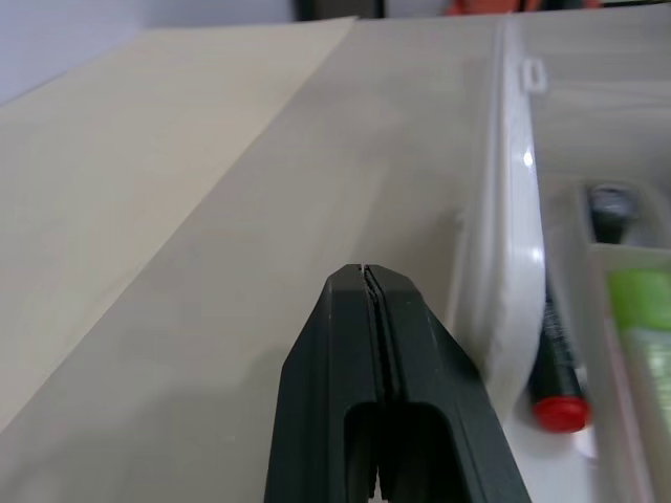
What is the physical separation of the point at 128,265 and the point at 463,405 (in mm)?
241

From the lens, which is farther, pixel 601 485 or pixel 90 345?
pixel 90 345

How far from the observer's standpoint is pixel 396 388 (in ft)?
0.199

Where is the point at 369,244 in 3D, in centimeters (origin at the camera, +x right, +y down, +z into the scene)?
(2.0, -0.6, 23.8)

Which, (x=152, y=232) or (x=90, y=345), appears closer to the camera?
(x=90, y=345)

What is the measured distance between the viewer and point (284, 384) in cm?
6.3

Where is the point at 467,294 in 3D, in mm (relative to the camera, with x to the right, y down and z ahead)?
(25, 8, 77)

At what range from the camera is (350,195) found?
283 mm

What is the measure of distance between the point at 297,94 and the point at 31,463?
38.0 cm

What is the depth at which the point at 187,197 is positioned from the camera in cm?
30.9

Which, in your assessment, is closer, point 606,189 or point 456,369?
point 456,369

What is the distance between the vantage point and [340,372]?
0.060 meters

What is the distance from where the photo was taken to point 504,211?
7.7cm

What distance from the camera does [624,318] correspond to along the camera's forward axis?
17.0cm

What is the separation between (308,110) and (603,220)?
279mm

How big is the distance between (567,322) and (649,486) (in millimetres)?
69

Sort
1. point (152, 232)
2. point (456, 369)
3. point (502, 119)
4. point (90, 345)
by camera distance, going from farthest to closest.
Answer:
1. point (152, 232)
2. point (90, 345)
3. point (502, 119)
4. point (456, 369)

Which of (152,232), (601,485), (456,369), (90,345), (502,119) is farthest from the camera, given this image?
(152,232)

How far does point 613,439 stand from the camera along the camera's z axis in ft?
0.476

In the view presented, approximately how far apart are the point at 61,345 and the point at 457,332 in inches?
8.31

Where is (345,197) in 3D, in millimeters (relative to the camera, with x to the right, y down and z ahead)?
(8, -39, 281)

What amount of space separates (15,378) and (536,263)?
0.757 ft

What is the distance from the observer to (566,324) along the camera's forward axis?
184 millimetres
